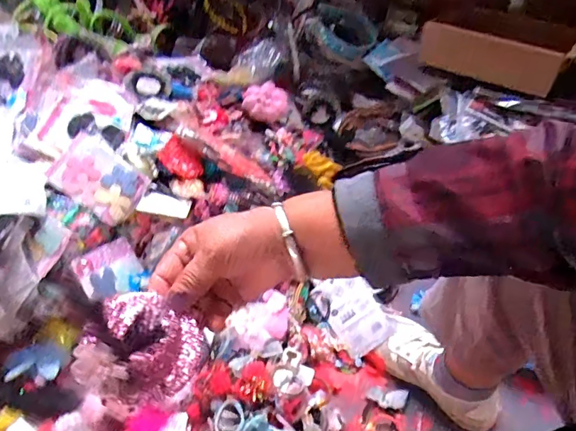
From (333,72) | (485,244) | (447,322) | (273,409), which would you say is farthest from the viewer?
(333,72)

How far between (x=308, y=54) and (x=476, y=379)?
31.88 inches

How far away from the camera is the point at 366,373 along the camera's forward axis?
30.28 inches

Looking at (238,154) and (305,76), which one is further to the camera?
(305,76)

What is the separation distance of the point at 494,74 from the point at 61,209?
84.8 cm

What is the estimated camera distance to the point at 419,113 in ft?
3.325

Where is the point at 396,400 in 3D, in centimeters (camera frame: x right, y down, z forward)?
(17.3, 29.7, 74.7)

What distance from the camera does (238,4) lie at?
123.5 cm

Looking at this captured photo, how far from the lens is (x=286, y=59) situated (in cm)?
115.3

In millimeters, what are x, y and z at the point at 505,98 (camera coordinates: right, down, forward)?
(428, -231, 916)

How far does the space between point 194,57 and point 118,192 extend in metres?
0.487

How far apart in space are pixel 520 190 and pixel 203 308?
246 mm

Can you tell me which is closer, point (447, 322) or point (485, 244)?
point (485, 244)

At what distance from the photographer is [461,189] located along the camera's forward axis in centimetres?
32.3

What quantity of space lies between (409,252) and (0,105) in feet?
2.733

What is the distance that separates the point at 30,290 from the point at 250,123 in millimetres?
543

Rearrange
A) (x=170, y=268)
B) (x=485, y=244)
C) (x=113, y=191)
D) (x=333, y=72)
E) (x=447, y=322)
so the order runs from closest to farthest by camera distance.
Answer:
(x=485, y=244) → (x=170, y=268) → (x=447, y=322) → (x=113, y=191) → (x=333, y=72)

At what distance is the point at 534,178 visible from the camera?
0.302 metres

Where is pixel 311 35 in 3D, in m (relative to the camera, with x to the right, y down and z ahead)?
(0.054, -0.410, 1.061)

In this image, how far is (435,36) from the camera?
0.961 meters

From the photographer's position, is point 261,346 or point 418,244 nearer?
point 418,244

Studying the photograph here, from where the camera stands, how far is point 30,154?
0.772 meters

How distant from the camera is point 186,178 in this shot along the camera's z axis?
0.828 metres
